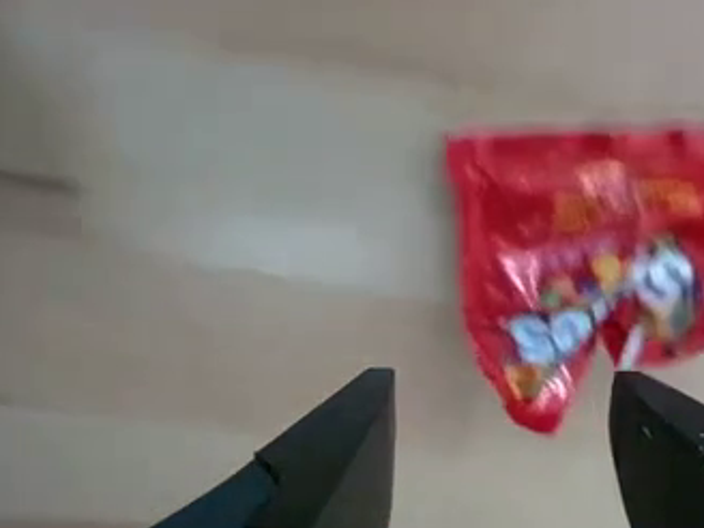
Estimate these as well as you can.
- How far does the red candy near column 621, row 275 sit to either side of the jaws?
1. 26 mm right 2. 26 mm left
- 1. 26 mm right
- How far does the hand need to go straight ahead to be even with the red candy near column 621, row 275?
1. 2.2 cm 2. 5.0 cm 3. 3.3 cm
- 2. 5.0 cm
